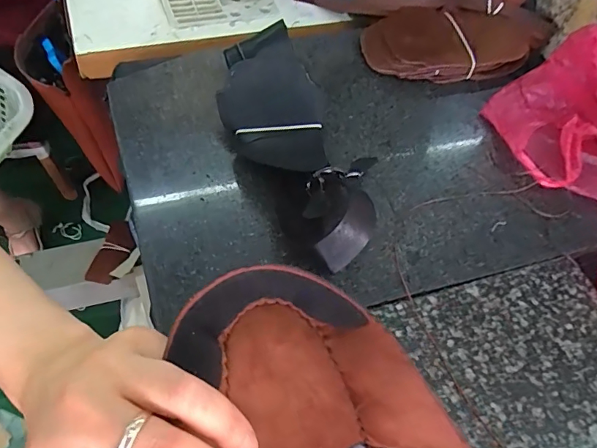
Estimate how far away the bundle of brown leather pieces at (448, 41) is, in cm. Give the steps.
Endpoints: (360, 43), (536, 48)
Physical size ≈ 21.4 cm
Size in pixels = √((536 − 360)² + (48 − 43)²) = 176 px
Focal length ≈ 450 px
Depth = focal length × physical size ÷ size in pixels = 450 × 21.4 ÷ 176 = 54.7 cm
